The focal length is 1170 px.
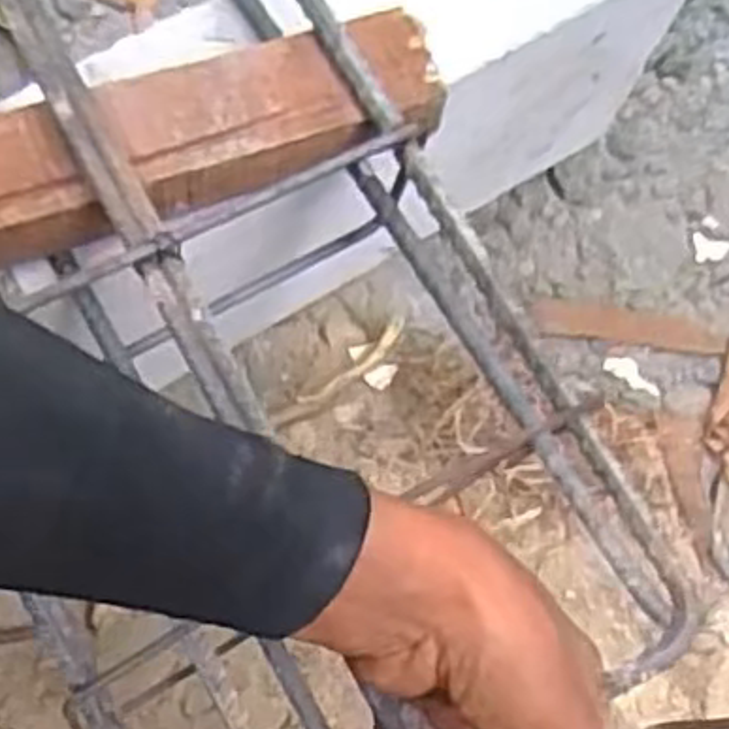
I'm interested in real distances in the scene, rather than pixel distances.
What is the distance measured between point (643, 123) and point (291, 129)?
0.375 metres

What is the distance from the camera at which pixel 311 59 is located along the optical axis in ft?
1.730

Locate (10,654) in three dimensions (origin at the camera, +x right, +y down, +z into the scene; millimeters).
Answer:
(-208, 169, 658)

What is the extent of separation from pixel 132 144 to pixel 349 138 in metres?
0.092

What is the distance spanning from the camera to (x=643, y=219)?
790 millimetres

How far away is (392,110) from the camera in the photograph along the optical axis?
1.710ft

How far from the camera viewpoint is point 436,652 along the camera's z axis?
1.220ft

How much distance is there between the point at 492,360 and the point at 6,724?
0.334 meters

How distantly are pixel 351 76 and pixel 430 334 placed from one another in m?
0.254

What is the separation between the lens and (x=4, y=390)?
308mm

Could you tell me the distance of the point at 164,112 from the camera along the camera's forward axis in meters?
0.514

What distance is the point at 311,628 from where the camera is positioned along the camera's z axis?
1.220 feet

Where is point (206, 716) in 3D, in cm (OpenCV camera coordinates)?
(-8.7, 19.4, 62.1)

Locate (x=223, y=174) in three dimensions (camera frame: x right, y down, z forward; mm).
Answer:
(-62, -80, 518)

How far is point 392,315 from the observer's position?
2.488ft

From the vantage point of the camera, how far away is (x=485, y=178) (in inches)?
29.25

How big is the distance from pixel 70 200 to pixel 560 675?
281mm
